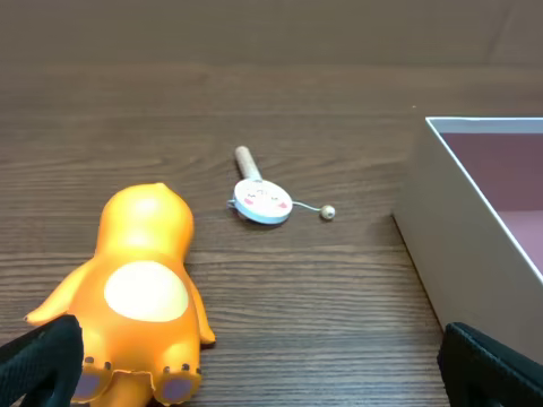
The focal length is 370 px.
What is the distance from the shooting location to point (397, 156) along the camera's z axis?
0.380 meters

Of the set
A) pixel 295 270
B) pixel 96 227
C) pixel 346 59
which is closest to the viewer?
pixel 295 270

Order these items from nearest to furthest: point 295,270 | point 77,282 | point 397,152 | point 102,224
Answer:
point 77,282 → point 102,224 → point 295,270 → point 397,152

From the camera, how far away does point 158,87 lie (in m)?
0.480

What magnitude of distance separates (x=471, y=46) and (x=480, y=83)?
7.5cm

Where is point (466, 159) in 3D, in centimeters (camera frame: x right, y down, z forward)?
(14.4, -3.2, 27.3)

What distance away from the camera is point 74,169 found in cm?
34.8

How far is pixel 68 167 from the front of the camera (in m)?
0.348

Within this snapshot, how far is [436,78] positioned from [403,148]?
0.204 metres

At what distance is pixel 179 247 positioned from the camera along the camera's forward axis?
0.223 meters

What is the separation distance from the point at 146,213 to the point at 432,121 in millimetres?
199

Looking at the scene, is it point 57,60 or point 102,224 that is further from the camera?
point 57,60

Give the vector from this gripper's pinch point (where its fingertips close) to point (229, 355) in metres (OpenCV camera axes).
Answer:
(-0.023, 0.057, 0.124)

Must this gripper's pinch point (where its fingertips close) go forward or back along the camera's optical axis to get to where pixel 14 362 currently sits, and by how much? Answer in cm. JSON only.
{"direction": "back", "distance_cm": 2.6}

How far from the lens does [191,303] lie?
0.182 m

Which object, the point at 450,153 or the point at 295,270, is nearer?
the point at 450,153

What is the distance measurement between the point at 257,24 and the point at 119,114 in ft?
0.777

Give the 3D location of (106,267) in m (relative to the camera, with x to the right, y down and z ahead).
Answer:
(-0.081, 0.031, 0.178)

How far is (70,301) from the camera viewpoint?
0.580ft

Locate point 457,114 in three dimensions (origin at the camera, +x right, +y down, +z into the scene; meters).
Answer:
(0.227, -0.108, 0.450)

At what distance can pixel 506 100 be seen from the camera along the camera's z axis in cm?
48.5

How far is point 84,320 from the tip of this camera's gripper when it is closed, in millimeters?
100

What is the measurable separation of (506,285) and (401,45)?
0.462 m

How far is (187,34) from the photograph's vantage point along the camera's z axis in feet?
1.707

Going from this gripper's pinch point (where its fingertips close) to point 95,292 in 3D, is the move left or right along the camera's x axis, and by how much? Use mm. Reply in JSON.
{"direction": "left", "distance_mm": 77}

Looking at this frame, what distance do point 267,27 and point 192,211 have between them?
33.8 centimetres

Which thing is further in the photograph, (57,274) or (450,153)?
(57,274)
